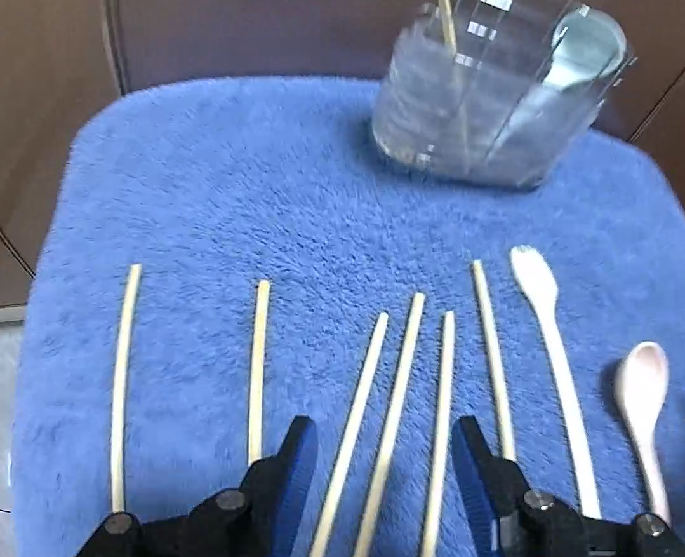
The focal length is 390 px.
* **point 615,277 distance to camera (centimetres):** 24.0
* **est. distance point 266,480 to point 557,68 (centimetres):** 25.5
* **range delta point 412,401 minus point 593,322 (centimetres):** -3.8
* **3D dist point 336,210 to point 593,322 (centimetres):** 18.0
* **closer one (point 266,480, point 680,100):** point 266,480
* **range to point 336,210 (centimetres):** 23.0
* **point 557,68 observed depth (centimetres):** 18.8
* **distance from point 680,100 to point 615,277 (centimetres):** 31.1
